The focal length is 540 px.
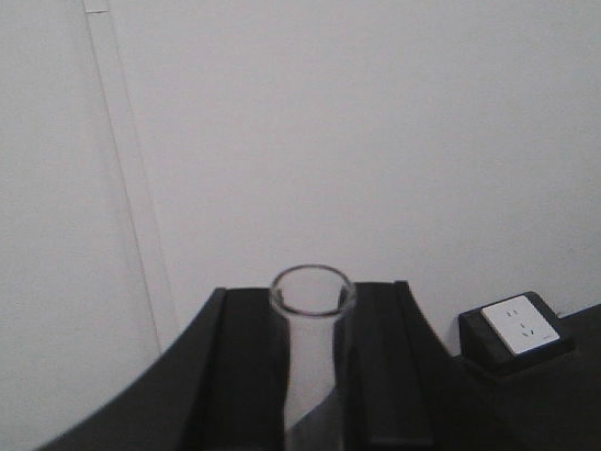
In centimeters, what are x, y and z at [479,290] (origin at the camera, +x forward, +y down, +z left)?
(88.2, 10.4, -29.0)

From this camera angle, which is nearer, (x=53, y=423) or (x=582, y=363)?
(x=53, y=423)

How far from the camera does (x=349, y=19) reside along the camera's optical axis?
0.718m

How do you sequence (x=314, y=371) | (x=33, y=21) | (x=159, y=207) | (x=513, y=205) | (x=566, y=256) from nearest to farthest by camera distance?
(x=314, y=371) → (x=33, y=21) → (x=159, y=207) → (x=513, y=205) → (x=566, y=256)

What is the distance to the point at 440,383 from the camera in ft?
0.294

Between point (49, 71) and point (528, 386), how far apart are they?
2.439 feet

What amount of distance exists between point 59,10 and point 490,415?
2.111ft

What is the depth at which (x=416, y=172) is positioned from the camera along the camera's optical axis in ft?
2.620

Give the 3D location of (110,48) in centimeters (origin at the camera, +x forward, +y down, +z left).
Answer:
(61.6, -20.3, 21.8)

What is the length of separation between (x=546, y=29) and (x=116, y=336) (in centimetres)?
77.8

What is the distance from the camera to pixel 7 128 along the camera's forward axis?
595 millimetres

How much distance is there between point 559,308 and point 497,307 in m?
0.163

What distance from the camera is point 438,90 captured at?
787 millimetres

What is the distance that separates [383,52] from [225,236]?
0.337m

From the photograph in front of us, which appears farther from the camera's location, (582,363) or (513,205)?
(513,205)

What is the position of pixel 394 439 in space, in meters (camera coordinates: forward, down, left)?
(0.078, 0.030, -0.013)

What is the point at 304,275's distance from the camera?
11.2cm

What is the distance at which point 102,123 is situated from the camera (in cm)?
62.9

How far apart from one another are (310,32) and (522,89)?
367mm

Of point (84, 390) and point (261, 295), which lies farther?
point (84, 390)

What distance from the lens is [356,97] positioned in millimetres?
742

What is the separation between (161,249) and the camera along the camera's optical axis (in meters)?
0.683

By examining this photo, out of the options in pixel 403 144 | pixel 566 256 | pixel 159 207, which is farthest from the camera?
pixel 566 256
